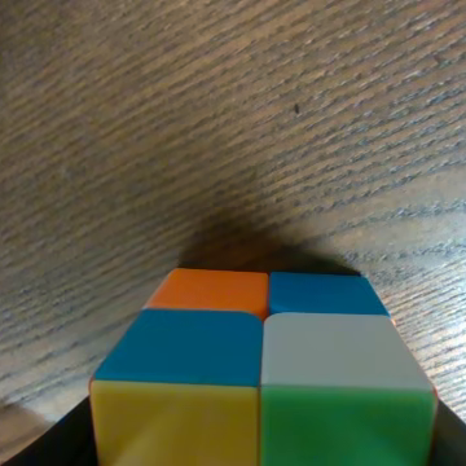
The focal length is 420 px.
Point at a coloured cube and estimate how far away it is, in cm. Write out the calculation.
Pixel: (206, 290)
Opposite edges: (160, 286), (267, 296)
Span in the image = √((267 - 160)² + (296 - 286)²) = 107 px
Real span ≈ 2.5 cm
Depth = focal length · real span / span in the image = 420 · 2.5 / 107 = 9.8 cm
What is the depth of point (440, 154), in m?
0.099
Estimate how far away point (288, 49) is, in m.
0.097
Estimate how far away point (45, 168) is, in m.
0.109
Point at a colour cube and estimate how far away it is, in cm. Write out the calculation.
Pixel: (260, 373)
Opposite edges: (100, 366), (418, 366)
Span in the image = 418 - 100 = 318 px
Real span ≈ 5.0 cm
Depth = focal length · real span / span in the image = 420 · 5.0 / 318 = 6.6 cm
